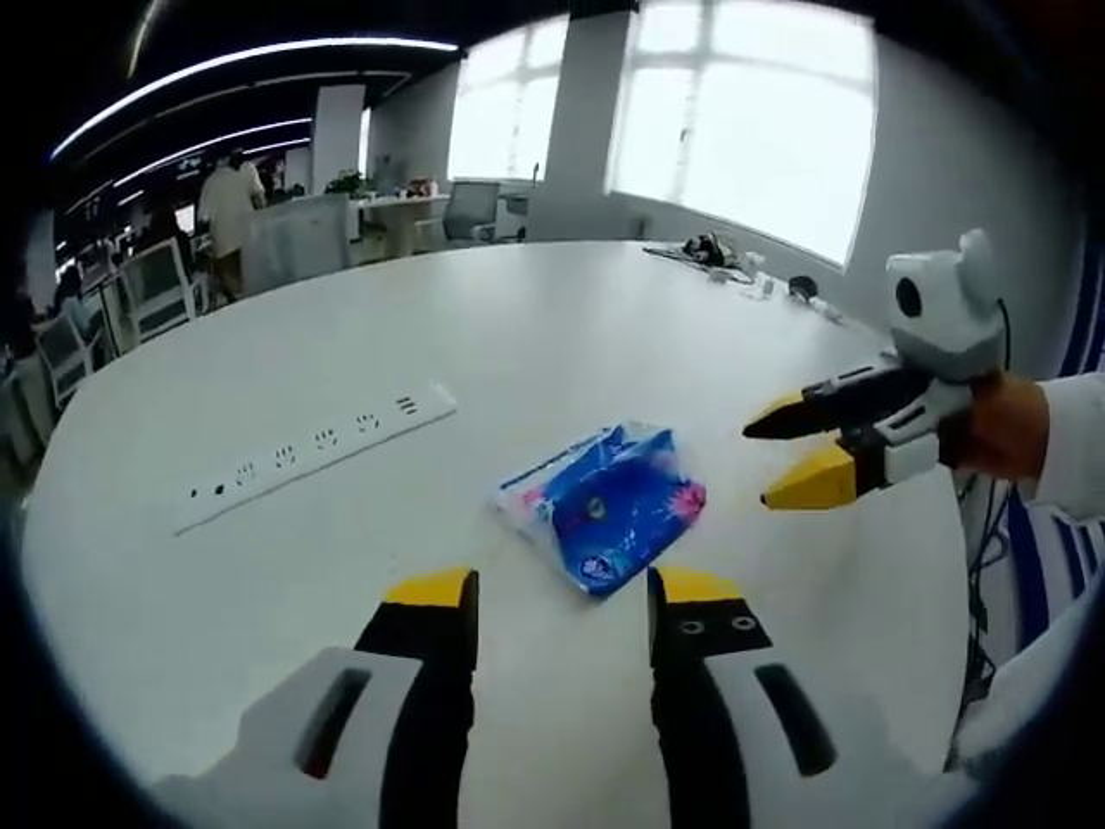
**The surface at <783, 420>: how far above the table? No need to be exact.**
9cm

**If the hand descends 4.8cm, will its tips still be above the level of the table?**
Yes

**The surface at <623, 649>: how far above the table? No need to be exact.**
0cm

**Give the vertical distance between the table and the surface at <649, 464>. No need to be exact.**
2cm

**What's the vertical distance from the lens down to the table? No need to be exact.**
20cm

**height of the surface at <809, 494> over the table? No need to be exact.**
10cm

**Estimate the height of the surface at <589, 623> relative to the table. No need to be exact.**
0cm

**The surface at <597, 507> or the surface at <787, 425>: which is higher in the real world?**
The surface at <787, 425>

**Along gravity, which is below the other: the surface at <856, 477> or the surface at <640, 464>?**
The surface at <640, 464>

